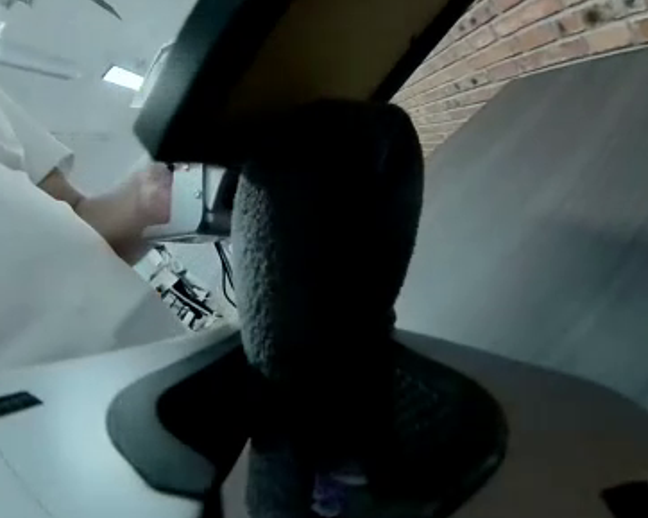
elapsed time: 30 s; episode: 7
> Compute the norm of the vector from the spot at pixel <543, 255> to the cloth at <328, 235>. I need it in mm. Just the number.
291
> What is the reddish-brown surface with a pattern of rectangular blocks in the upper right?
It is a brick wall.
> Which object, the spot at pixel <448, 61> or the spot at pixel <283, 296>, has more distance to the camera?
spot at pixel <448, 61>
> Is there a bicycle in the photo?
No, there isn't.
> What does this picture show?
A close-up view of a dark, fuzzy object in front of the camera, with a person's arm and light clothing on the left and a brick wall and grey surface on the right.
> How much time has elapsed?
30 seconds
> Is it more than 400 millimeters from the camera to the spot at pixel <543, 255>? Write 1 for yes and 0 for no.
0
